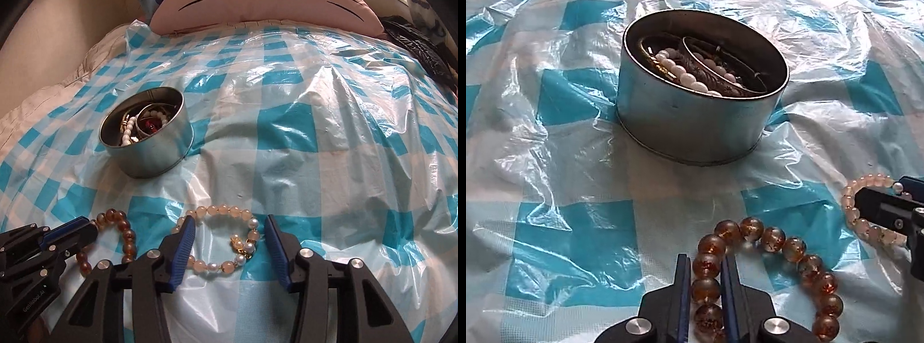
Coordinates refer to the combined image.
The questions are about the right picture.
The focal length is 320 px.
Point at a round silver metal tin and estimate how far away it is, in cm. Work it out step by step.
Position in the image: (703, 127)
Endpoints: (620, 57), (770, 117)
Size in the image = √((770 - 620)² + (117 - 57)²) = 162 px
True size ≈ 8.4 cm
Distance = focal length · true size / size in the image = 320 · 8.4 / 162 = 16.6 cm
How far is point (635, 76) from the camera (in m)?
0.15
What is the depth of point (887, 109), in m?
0.22
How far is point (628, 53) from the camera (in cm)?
14.8
